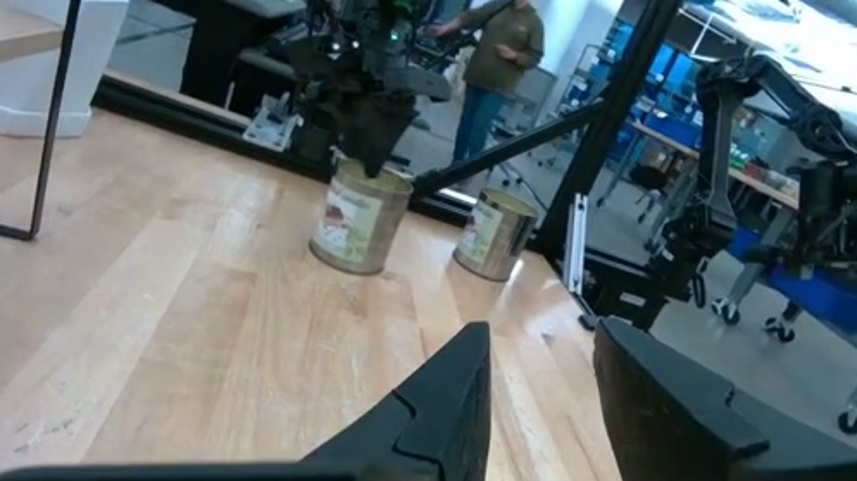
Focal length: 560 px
How far do I shift left or right to line up with the printed label at column 342, row 237? No need to be exact.
0.15 metres left
The printed label at column 342, row 237: how far in front of the fingers, along the direction the hand points? No need to be exact.
0.39 metres
